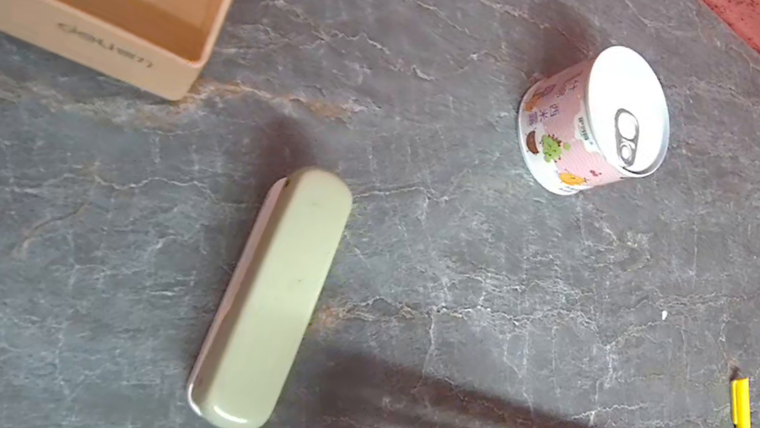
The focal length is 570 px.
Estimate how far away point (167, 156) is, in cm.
24.8
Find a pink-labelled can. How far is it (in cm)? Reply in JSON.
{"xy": [590, 124], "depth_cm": 32.5}
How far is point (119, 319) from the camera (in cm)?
23.0
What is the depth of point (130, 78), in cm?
23.2
